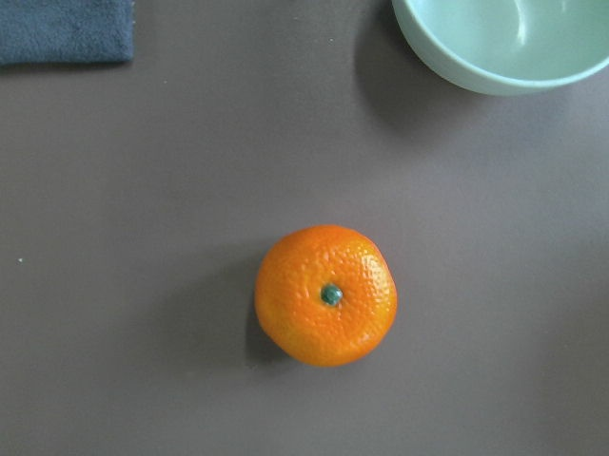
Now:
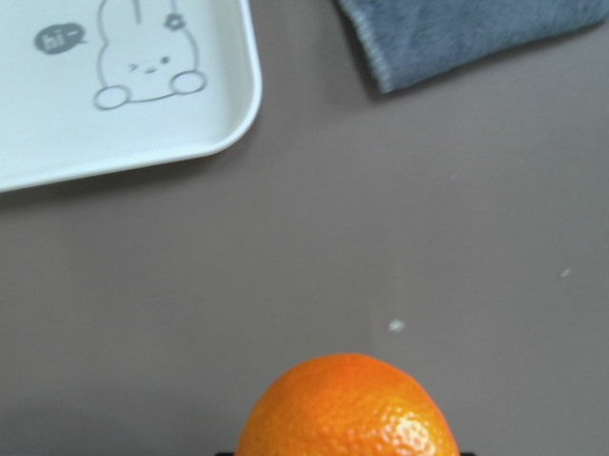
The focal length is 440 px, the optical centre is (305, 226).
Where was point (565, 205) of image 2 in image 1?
[41, 203]
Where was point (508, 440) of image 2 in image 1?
out of view
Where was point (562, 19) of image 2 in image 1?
[68, 50]
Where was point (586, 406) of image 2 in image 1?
[8, 372]
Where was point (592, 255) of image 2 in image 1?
[51, 248]
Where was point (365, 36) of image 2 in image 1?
out of view
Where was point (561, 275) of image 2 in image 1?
[21, 259]
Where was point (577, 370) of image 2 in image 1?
[9, 341]
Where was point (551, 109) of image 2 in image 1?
[53, 122]
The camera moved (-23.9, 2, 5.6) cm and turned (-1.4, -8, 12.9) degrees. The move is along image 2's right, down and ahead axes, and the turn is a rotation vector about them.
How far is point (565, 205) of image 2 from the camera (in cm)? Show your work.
In image 1: (41, 203)
Lens distortion: small
With the camera's turn undone = (41, 203) rotated by (1.4, 8, -12.9) degrees = (118, 243)
Parallax in x = 118 - 565 = -447 px
Pixels from centre = 118 - 305 = -187 px
Depth = (focal length × move right - pixels from centre × move ahead) / parallax = (440 × (-23.9) - (-187) × 5.6) / (-447) = (-10516 - (-1047.2)) / (-447) = -9468.8 / (-447) = 21.2 cm
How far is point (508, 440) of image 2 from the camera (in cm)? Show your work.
In image 1: out of view, so can't triangulate
Depth by eye ≈ 20.6 cm
